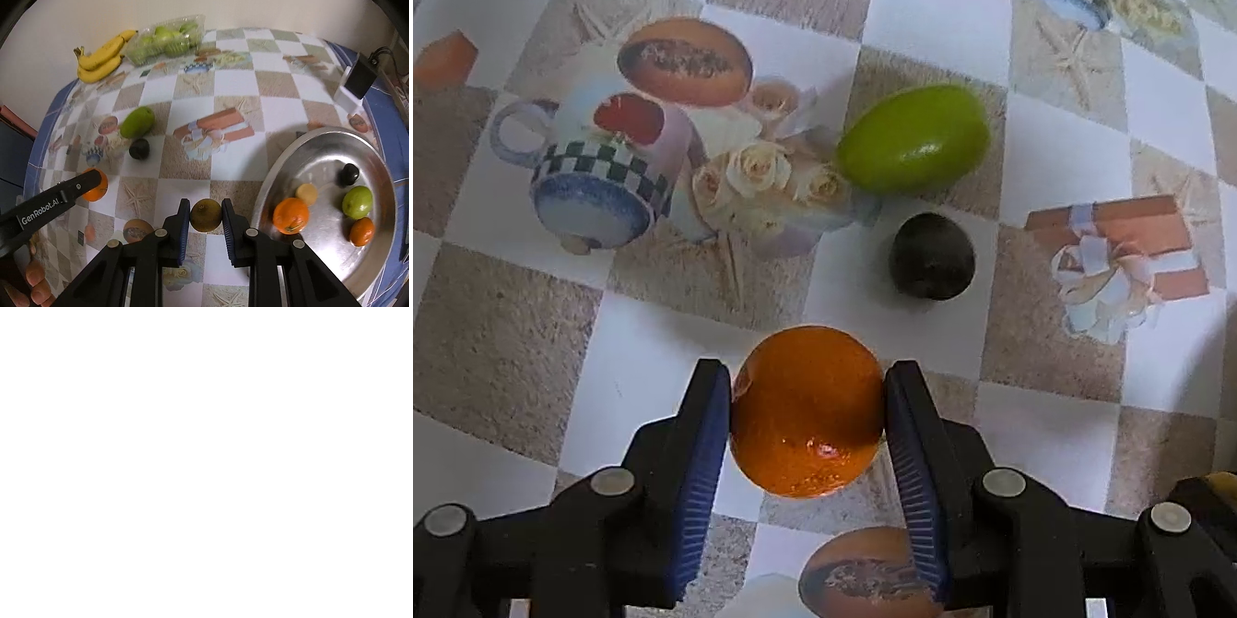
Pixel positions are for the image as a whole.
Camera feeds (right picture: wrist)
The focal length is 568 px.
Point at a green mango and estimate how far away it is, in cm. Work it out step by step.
Location: (912, 140)
Opposite edges: (892, 94), (934, 192)
Size in the image = sqrt((934 - 892)**2 + (192 - 94)**2) = 107 px
Real size ~ 3.5 cm
Depth = focal length * real size / size in the image = 568 * 3.5 / 107 = 18.6 cm
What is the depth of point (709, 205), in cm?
19.3
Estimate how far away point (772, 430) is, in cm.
10.6
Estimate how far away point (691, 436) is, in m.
0.084
